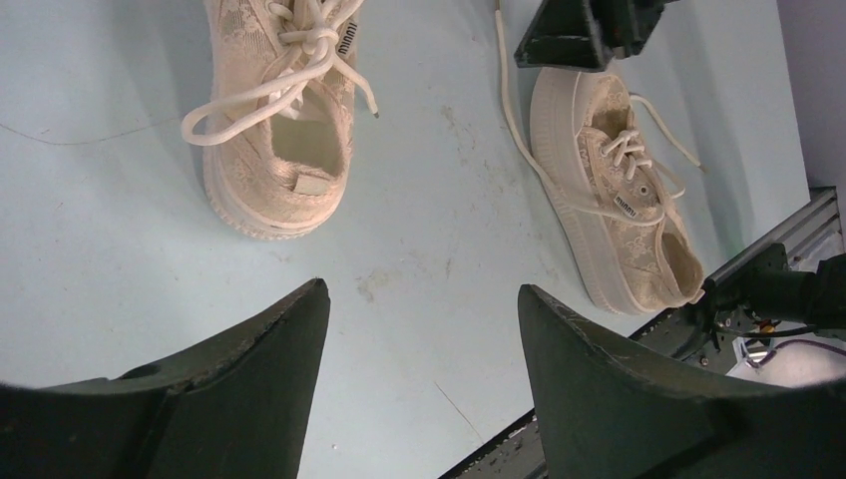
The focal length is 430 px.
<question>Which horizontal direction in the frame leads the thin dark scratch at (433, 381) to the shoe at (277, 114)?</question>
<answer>left</answer>
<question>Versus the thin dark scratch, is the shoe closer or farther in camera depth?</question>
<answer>closer</answer>
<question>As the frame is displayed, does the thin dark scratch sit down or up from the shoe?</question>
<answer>down</answer>
